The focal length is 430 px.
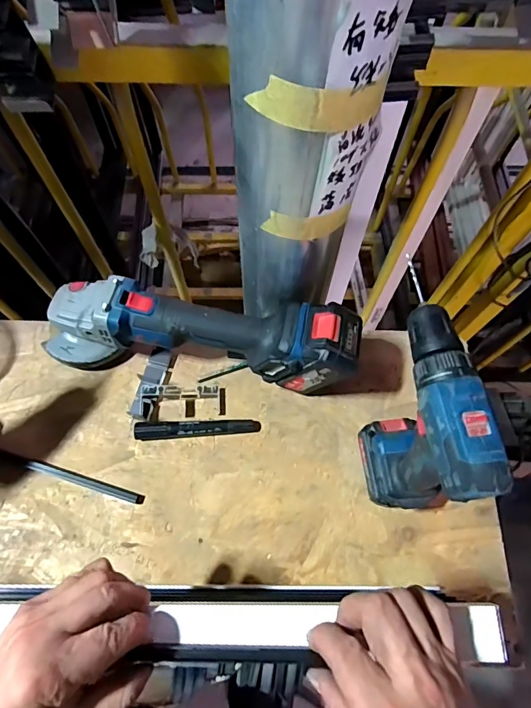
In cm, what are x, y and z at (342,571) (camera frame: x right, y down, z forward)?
(8.3, 23.6, 46.2)

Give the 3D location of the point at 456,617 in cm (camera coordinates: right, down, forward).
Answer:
(14.4, 19.9, 32.3)

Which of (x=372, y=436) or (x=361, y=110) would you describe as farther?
(x=372, y=436)

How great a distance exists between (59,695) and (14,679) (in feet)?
0.088

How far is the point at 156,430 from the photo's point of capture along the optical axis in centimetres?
49.9

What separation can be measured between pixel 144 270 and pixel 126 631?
1203 mm

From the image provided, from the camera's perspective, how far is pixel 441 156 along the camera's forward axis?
60.2 cm

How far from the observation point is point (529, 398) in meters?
1.306

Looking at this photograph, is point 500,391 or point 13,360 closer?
point 13,360

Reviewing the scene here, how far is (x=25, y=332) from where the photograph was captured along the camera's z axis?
0.562m

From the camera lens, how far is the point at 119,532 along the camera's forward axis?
47.2cm

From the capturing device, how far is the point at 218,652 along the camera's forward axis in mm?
315

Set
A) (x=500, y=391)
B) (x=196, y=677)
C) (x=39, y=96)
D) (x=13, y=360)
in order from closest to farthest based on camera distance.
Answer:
1. (x=39, y=96)
2. (x=13, y=360)
3. (x=196, y=677)
4. (x=500, y=391)

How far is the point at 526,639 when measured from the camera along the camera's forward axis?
1247 millimetres

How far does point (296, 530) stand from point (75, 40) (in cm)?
53.9

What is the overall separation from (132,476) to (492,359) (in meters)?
1.090

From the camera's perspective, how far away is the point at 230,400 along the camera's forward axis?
53.1 centimetres

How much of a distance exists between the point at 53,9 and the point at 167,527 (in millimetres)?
508

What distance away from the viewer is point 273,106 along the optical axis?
0.919 feet

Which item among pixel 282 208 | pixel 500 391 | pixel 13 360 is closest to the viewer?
pixel 282 208

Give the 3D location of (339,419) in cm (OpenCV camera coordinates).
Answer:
(9.0, 8.1, 52.3)

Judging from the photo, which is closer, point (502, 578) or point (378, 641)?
point (378, 641)

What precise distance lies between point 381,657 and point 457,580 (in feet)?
0.784
